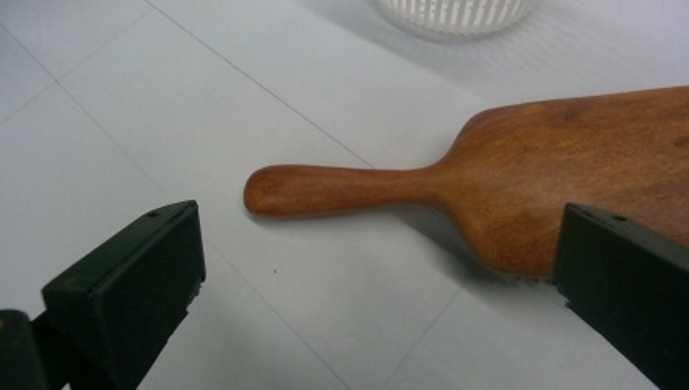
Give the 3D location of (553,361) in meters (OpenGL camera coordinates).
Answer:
(0.093, -0.074, -0.156)

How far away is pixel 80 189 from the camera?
0.221m

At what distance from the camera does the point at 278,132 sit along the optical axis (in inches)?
8.67

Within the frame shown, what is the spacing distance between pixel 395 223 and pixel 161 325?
134 mm

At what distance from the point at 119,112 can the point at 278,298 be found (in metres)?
0.174

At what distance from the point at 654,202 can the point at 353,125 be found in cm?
14.6

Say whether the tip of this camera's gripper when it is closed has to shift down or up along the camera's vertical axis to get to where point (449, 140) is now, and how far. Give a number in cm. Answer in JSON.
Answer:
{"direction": "up", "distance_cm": 3.8}

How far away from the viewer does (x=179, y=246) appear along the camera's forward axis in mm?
79

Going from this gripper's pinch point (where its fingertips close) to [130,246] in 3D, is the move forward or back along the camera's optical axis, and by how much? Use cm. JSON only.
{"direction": "back", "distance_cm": 4.4}

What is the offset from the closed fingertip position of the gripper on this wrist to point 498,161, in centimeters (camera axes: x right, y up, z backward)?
(5.7, 2.1, -3.9)

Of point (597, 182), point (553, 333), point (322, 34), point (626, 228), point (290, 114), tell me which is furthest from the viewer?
point (322, 34)

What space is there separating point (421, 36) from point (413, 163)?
0.096 m

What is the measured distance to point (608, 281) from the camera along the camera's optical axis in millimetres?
76

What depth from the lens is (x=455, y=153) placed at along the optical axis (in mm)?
163

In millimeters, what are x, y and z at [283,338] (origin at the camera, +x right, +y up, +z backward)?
(-30, -71, -173)

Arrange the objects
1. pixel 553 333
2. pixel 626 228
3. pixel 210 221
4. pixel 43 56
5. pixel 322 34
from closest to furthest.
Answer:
pixel 626 228
pixel 553 333
pixel 210 221
pixel 322 34
pixel 43 56

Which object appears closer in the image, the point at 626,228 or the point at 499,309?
the point at 626,228

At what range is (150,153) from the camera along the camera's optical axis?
22.5cm

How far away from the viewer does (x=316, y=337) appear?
0.172 metres

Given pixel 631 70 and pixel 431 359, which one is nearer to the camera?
pixel 431 359

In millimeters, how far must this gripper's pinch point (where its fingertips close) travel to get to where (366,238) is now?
77

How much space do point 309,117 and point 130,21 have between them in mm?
179

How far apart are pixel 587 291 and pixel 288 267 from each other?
13.7 centimetres

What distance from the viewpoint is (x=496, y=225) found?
0.144m

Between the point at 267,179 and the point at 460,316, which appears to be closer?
the point at 460,316

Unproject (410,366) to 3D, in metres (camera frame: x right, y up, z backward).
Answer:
(0.031, -0.079, -0.162)

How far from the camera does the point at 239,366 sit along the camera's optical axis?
0.560 ft
